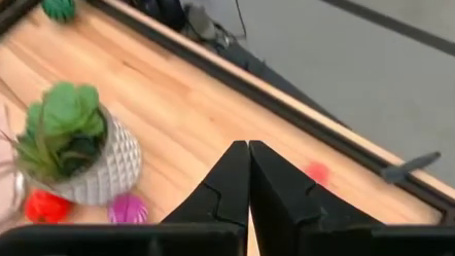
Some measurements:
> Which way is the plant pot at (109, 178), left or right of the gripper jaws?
left
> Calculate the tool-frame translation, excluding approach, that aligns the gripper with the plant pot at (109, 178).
left 15.7 centimeters, down 20.0 centimeters
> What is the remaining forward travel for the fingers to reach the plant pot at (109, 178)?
around 28.4 centimeters
